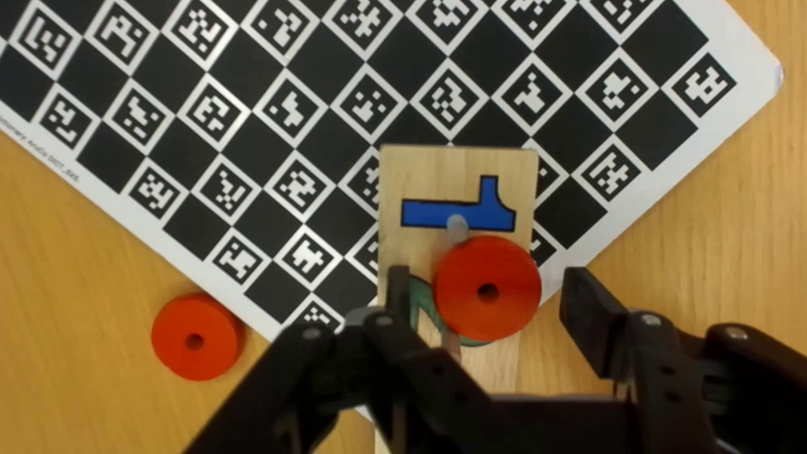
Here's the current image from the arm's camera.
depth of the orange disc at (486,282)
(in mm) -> 155
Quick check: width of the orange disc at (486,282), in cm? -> 3.6
